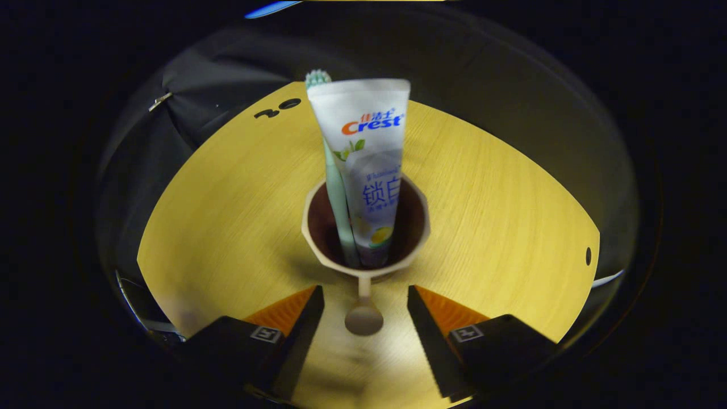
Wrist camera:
[INFO] the counter at column 227, row 227 or the spot at column 432, row 92 in front: counter at column 227, row 227
[INFO] far object the spot at column 293, row 96 vs the spot at column 210, row 241: spot at column 293, row 96
[INFO] Euclidean the counter at column 227, row 227–the spot at column 327, row 332 (mm): 216
[INFO] depth reading for the spot at column 434, row 324 (mm): 79
[INFO] viewer distance to the spot at column 462, row 143 (mm): 281
[INFO] the spot at column 401, row 274 camera depth (mm): 192
[INFO] the spot at column 327, row 332 camera distance (mm): 162
